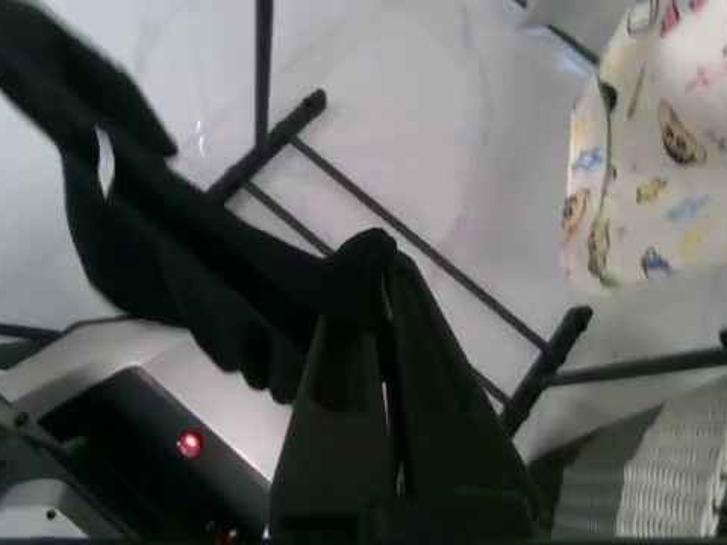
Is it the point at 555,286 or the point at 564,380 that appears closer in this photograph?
the point at 564,380

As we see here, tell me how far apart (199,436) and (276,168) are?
1.940ft

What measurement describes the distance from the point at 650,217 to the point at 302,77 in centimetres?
87.6

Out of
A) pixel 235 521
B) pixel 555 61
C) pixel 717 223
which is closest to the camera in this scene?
pixel 717 223

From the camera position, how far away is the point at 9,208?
2.862 feet

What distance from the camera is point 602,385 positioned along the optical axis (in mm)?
1038

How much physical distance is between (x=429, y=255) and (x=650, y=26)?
670 mm

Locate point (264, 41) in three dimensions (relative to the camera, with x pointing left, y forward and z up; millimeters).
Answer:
(145, 698, 334)

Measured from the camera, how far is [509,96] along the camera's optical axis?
1.211 meters

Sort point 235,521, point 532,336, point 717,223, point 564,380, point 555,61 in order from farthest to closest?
point 555,61
point 532,336
point 564,380
point 235,521
point 717,223

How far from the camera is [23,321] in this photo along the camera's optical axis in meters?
0.825

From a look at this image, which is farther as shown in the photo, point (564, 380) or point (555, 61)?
point (555, 61)

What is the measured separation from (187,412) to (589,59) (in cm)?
126.0

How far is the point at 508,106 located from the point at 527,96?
0.221 feet

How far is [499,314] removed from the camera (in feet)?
3.390

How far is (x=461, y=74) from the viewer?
1197mm

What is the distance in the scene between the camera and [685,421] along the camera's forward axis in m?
0.625

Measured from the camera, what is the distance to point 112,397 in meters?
0.604

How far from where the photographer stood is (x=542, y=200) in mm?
1143

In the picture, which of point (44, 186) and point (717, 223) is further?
point (44, 186)

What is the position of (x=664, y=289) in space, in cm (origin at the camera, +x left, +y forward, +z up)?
(-66.6, 113.0, -3.9)

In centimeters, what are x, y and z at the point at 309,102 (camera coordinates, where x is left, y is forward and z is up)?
(11.8, 104.8, 36.7)

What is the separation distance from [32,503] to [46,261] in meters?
0.635
